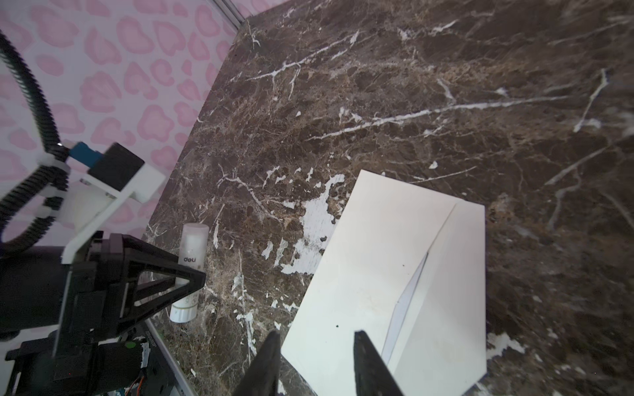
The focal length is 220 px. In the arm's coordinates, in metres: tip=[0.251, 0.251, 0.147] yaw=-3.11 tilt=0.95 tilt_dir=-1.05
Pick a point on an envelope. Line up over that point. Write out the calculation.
Envelope: pixel (397, 283)
Where the gripper would land: (395, 300)
Gap right in the image ≈ 0.002 m
Gap up in the image ≈ 0.014 m
Image right, in the arm's axes = (cos(yaw), sin(yaw)) = (cos(-3.11), sin(-3.11)) = (-1.000, -0.032)
Image up, in the arm's axes = (-sin(yaw), cos(yaw)) = (0.032, -1.000)
Move = gap right · image right + gap up · image up = 0.002 · (-1.000, -0.032) + 0.014 · (0.032, -1.000) = (-0.002, -0.014) m
Goal = tip + move = (0.251, 0.251) + (-0.002, -0.014) = (0.249, 0.237) m
Distance to move = √((-0.002)² + (-0.014)²) = 0.014 m
Lined up before moving (within 0.02 m)? 0.014 < 0.02, so yes
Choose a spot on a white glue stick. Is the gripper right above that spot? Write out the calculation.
White glue stick: pixel (192, 252)
Where the gripper would land: (395, 300)
Gap right in the image ≈ -0.180 m
Gap up in the image ≈ 0.044 m
Image right, in the arm's axes = (cos(yaw), sin(yaw)) = (cos(-3.11), sin(-3.11)) = (-1.000, -0.032)
Image up, in the arm's axes = (-sin(yaw), cos(yaw)) = (0.032, -1.000)
Move = gap right · image right + gap up · image up = -0.180 · (-1.000, -0.032) + 0.044 · (0.032, -1.000) = (0.181, -0.038) m
Goal = tip + move = (0.251, 0.251) + (0.181, -0.038) = (0.432, 0.213) m
Distance to move = √(0.181² + (-0.038)²) = 0.185 m
Lined up (within 0.02 m)? 0.185 ≥ 0.02, so no
